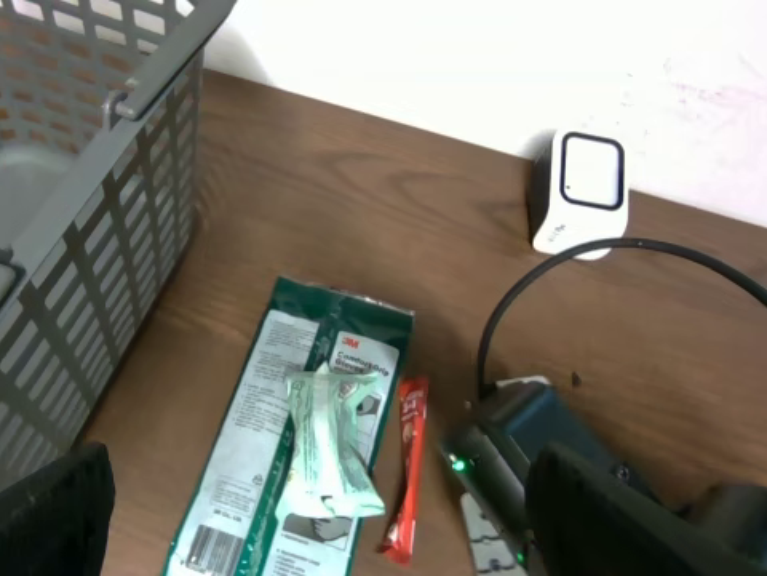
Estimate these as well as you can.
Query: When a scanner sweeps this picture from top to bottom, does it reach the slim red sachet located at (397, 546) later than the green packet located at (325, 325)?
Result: Yes
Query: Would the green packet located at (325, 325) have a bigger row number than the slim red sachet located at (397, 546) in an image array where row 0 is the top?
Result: No
